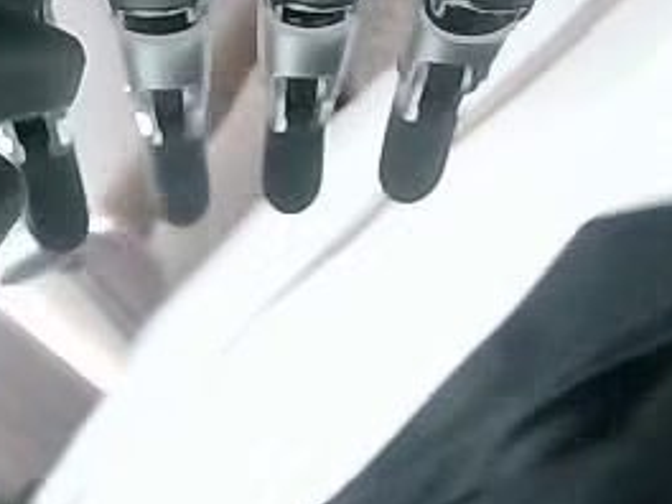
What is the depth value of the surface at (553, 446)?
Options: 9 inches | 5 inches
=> 9 inches
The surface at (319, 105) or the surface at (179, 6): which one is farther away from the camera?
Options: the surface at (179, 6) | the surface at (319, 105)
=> the surface at (319, 105)
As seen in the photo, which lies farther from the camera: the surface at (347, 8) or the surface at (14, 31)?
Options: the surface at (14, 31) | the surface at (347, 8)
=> the surface at (347, 8)
